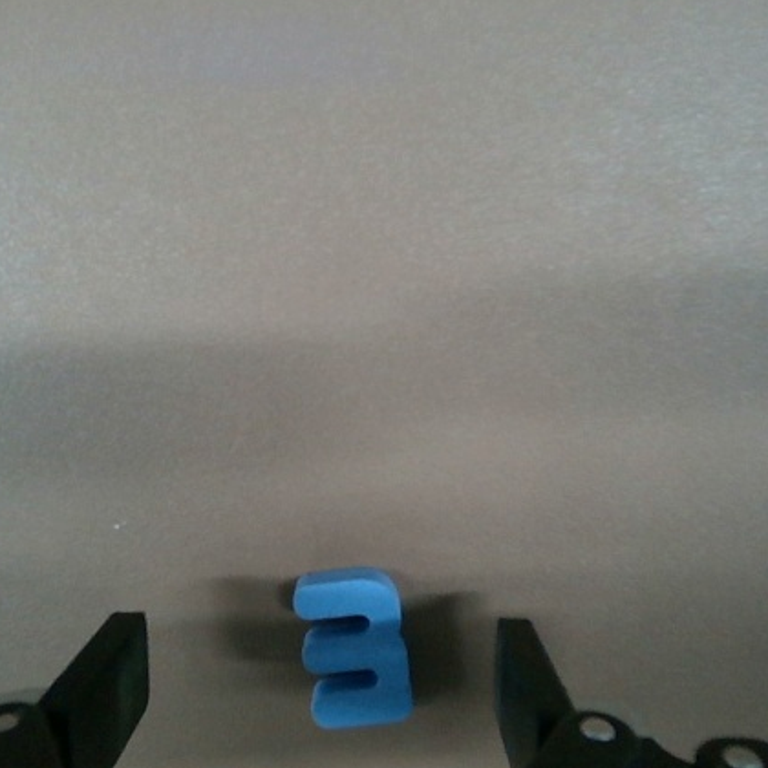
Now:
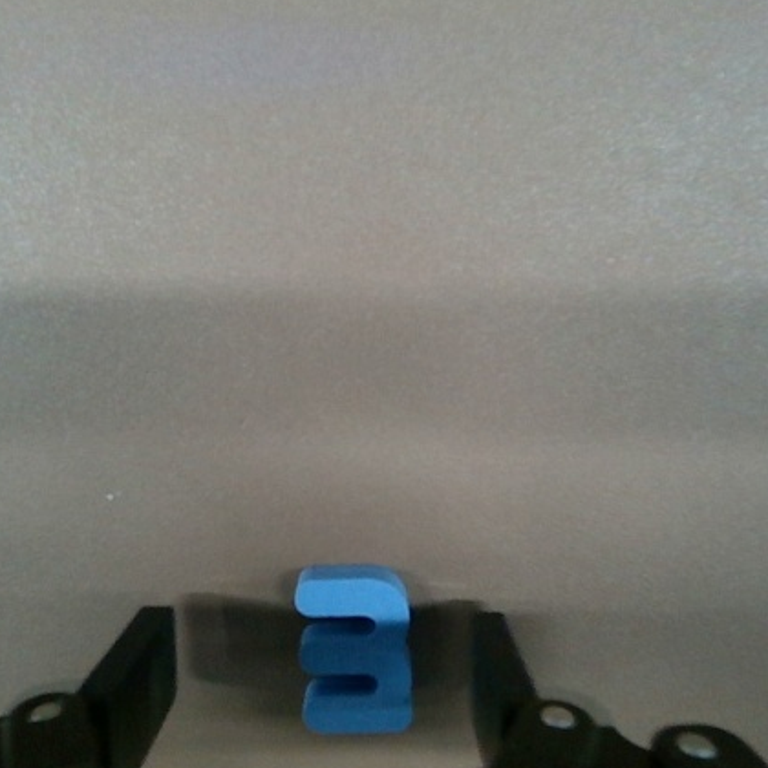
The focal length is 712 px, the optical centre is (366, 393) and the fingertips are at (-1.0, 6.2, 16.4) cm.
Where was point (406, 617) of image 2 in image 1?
[399, 612]
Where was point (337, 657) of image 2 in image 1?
[338, 656]
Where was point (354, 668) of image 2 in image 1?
[355, 665]
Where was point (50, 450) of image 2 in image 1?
[58, 489]
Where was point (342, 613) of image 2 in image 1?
[339, 614]
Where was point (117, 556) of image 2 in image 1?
[128, 580]
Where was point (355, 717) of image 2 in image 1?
[359, 710]
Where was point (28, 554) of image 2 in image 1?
[47, 587]
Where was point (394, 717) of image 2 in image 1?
[395, 707]
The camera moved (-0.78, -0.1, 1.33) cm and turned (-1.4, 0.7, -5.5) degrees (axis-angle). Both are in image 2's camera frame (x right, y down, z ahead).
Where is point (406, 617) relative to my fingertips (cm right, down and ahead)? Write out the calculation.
Same point in image 1: (399, 612)
Lens distortion: small
Corrected for the turn = (399, 612) rotated by (1.4, -0.7, 5.5) degrees = (370, 595)
Disparity in x = 370 - 406 = -36 px
Pixels from centre = 370 - 366 = 4 px
Depth = (focal length × move right - pixels from centre × move ahead) / disparity = (712 × (-0.78) - 4 × 1.33) / (-36) = (-555.36 - 5.32) / (-36) = -560.68 / (-36) = 15.6 cm
Right of the camera = (x - centre x) × depth / focal length = (406 - 366) × 15.6 / 712 = 0.9 cm
Down from the camera = (y - centre y) × depth / focal length = (617 - 393) × 15.6 / 712 = 4.9 cm
Offset = (right, down, depth) - fingertips = (0.9, 4.9, 15.6) - (-1.0, 6.2, 16.4) = (1.9, -1.3, -0.8) cm
Between the fingers? maybe
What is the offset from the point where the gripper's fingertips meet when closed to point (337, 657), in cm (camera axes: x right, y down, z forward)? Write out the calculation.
Same point in image 1: (338, 656)
Lens distortion: small
Corrected for the turn = (338, 656) rotated by (1.4, -0.7, 5.5) degrees = (306, 632)
Disparity in x = 306 - 337 = -31 px
Pixels from centre = 306 - 366 = -60 px
Depth = (focal length × move right - pixels from centre × move ahead) / disparity = (712 × (-0.78) - (-60) × 1.33) / (-31) = (-555.36 - (-79.8)) / (-31) = -475.56 / (-31) = 15.3 cm
Right of the camera = (x - centre x) × depth / focal length = (337 - 366) × 15.3 / 712 = -0.6 cm
Down from the camera = (y - centre y) × depth / focal length = (657 - 393) × 15.3 / 712 = 5.7 cm
Offset = (right, down, depth) - fingertips = (-0.6, 5.7, 15.3) - (-1.0, 6.2, 16.4) = (0.4, -0.5, -1.1) cm
Between the fingers? yes
